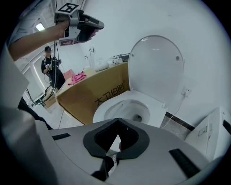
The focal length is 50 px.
The point at (72, 105) lies at a distance from the lid seen at (155, 64) of about 605 mm.
The vector from the point at (95, 79) to the point at (104, 95) has a length of 169 mm.
Comparing the lid seen at (155, 64) and the point at (104, 95), the more distant object is the point at (104, 95).
The point at (111, 69) appears at a camera distance of 431 mm.
The 3D distance between the point at (90, 94) and the point at (166, 94) comes to 523 mm.
